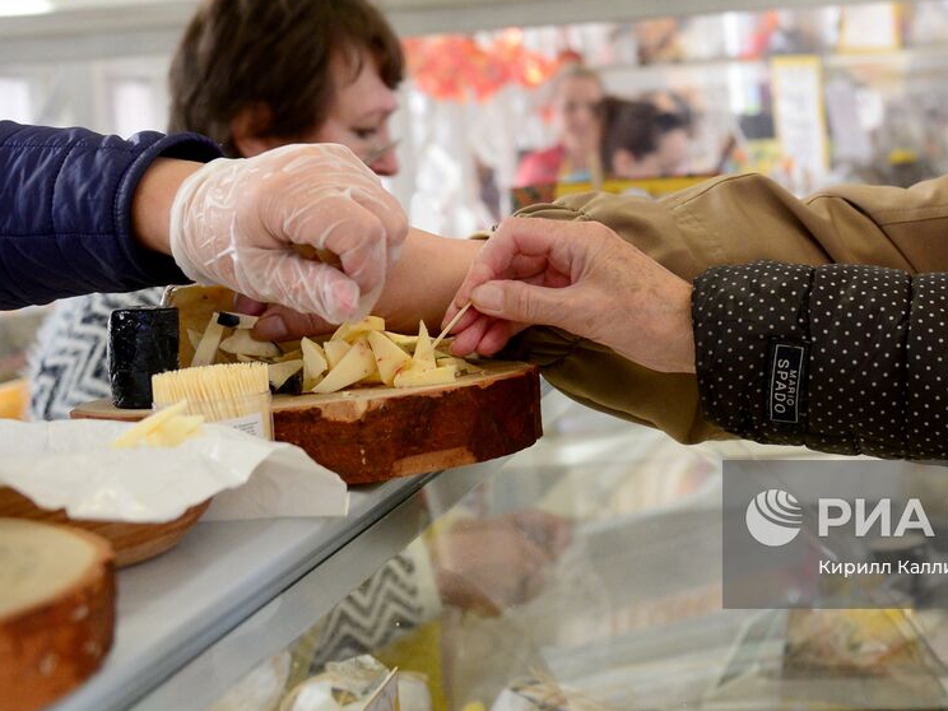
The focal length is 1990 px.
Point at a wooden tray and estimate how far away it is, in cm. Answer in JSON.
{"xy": [400, 424], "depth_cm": 114.0}
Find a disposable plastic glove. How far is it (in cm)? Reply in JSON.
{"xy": [291, 229], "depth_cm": 118.3}
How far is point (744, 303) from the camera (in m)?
1.233
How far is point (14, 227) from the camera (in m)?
1.215
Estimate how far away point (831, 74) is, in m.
3.122
